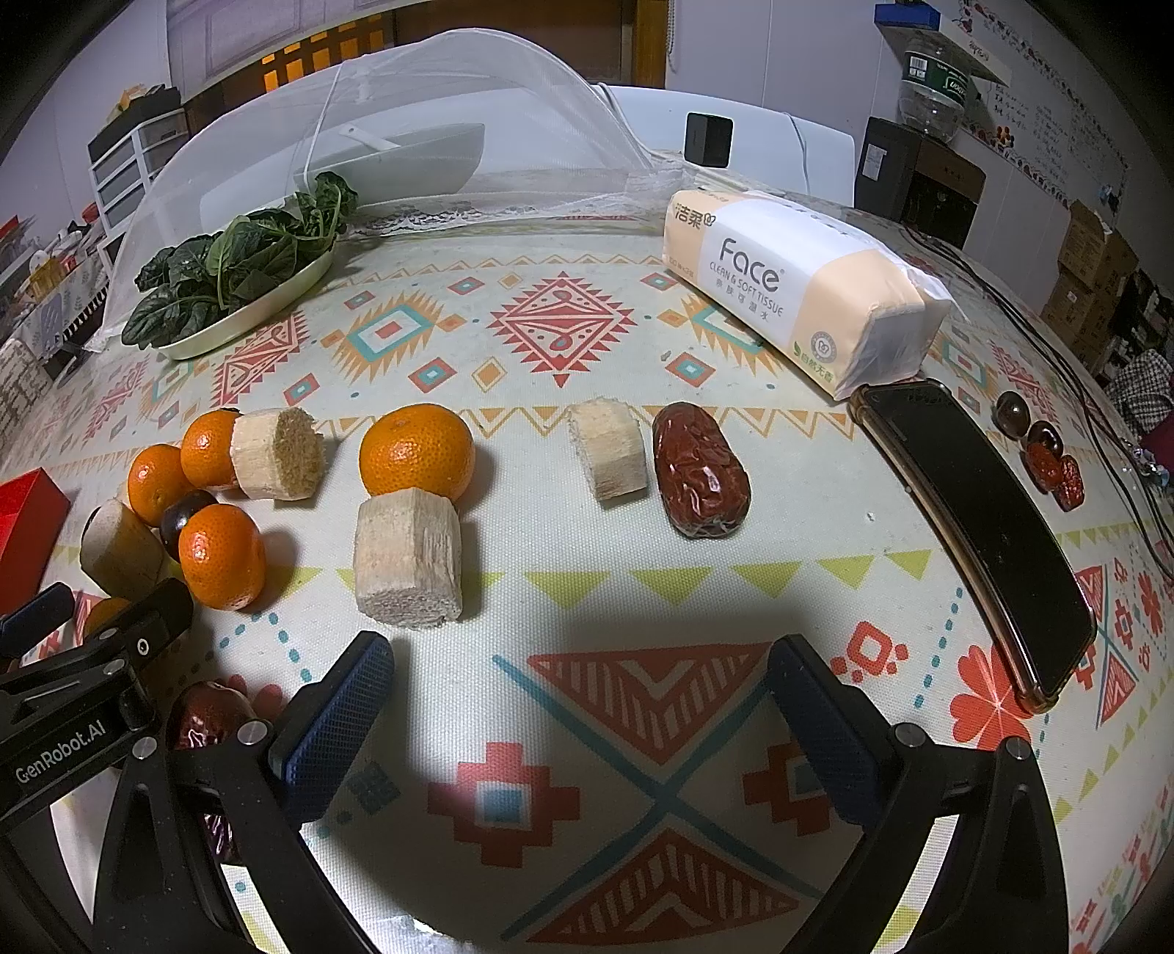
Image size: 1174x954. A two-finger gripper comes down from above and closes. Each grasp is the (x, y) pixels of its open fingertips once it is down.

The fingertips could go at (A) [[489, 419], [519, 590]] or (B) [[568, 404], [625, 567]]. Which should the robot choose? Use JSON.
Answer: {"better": "B", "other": "misses"}

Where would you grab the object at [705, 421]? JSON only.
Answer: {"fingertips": [[533, 465], [770, 514]]}

